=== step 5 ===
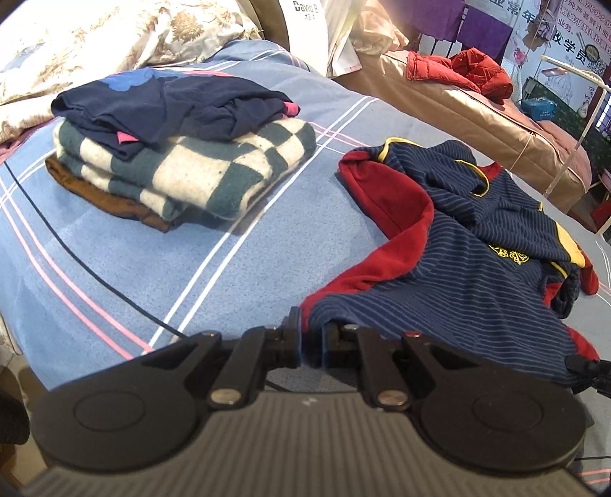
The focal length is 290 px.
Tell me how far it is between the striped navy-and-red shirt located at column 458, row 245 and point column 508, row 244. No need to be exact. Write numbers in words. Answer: Ten centimetres
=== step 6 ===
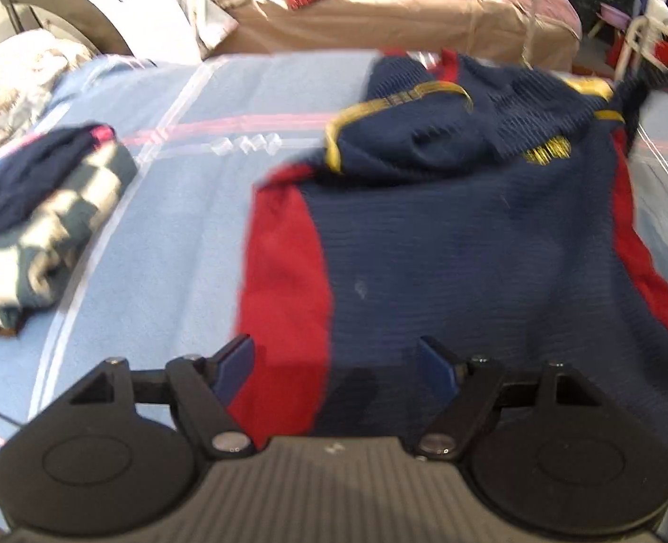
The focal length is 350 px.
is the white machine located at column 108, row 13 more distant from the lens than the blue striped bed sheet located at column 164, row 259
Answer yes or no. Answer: Yes
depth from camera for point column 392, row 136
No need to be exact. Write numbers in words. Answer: Twenty-six centimetres
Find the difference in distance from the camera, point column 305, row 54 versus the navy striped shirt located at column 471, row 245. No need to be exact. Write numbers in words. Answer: Twenty-one centimetres
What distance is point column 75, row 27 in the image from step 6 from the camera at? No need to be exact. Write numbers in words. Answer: Fifty centimetres
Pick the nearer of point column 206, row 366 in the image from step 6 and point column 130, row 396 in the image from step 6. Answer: Point column 130, row 396 in the image from step 6
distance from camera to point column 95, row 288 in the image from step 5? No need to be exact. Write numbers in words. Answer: Eighteen centimetres
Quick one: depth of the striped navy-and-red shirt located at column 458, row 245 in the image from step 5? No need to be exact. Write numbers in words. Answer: Twenty-five centimetres
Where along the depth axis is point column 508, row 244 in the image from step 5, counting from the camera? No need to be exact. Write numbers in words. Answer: Twenty-eight centimetres
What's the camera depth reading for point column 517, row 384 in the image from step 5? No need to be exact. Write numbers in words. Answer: Five centimetres
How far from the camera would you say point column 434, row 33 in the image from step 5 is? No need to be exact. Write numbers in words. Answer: One hundred thirty-eight centimetres
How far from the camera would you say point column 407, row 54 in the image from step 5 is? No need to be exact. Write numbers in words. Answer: One hundred centimetres
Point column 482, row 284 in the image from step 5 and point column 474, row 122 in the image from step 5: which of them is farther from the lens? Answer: Point column 474, row 122 in the image from step 5
